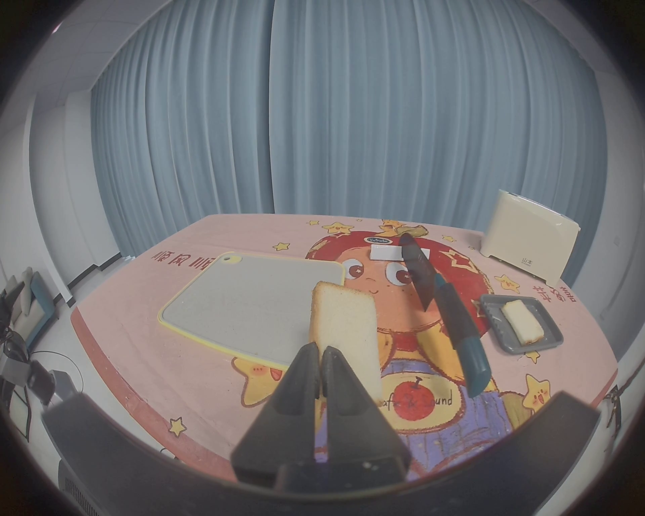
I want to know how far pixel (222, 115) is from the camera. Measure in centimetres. I'd estimate 80.2 centimetres.
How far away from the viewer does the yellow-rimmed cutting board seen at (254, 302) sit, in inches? 9.0 inches.
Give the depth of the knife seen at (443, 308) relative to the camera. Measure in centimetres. About 14.4 centimetres from the camera.
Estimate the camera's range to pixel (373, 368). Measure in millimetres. Approximately 87 millimetres.
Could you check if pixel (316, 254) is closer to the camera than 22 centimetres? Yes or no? No
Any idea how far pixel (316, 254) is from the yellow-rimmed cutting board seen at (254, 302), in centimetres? Roughly 15.6 centimetres in a straight line.
